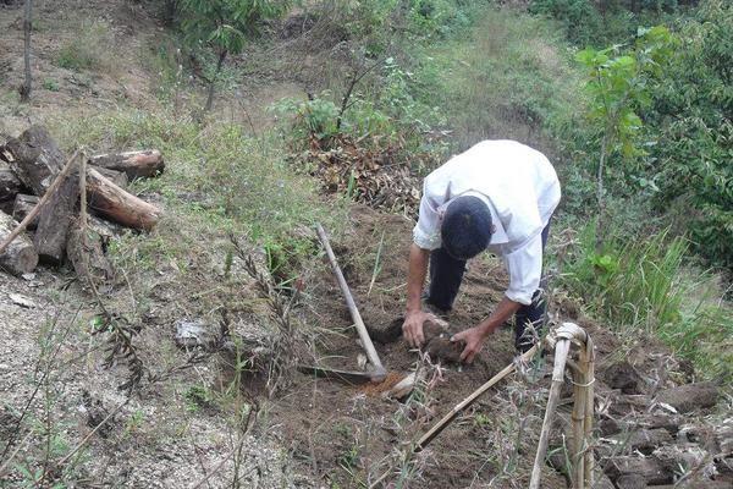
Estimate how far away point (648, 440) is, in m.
3.592
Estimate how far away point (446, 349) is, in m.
4.023
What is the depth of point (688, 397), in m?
4.203
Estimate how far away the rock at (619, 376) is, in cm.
423.8
